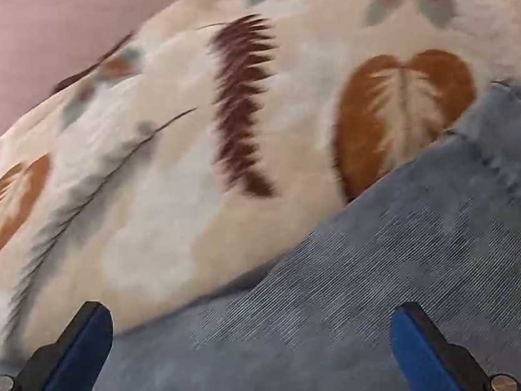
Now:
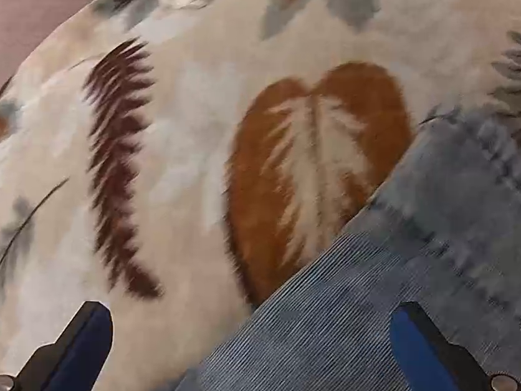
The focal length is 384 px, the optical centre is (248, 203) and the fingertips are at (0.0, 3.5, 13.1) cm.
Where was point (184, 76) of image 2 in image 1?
[301, 44]
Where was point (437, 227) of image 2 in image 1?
[494, 154]
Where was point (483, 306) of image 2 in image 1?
out of view
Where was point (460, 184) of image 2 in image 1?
[510, 129]
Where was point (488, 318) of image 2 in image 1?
out of view
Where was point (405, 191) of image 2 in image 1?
[470, 124]
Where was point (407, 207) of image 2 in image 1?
[472, 135]
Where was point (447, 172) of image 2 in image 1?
[501, 118]
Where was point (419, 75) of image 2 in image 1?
[484, 64]
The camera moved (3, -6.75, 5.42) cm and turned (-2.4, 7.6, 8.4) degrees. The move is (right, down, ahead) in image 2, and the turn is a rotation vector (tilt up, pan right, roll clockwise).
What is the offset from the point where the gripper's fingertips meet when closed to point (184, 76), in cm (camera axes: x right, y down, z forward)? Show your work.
In image 1: (301, 44)
Lens distortion: too large to triangulate
Depth ≈ 27.2 cm
Right of the camera ≈ -4.8 cm
Down from the camera ≈ -9.4 cm
From the fingertips = (right, down, depth) - fingertips = (-4.8, -9.4, 27.2) - (0.0, 3.5, 13.1) = (-4.8, -12.9, 14.1) cm
Between the fingers? no
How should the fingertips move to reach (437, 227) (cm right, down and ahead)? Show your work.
In image 1: (494, 154)
Lens distortion: too large to triangulate
Depth ≈ 15.7 cm
Right of the camera ≈ 8.4 cm
Down from the camera ≈ 1.1 cm
From the fingertips = (right, down, depth) - fingertips = (8.4, 1.1, 15.7) - (0.0, 3.5, 13.1) = (8.4, -2.4, 2.6) cm
Between the fingers? no
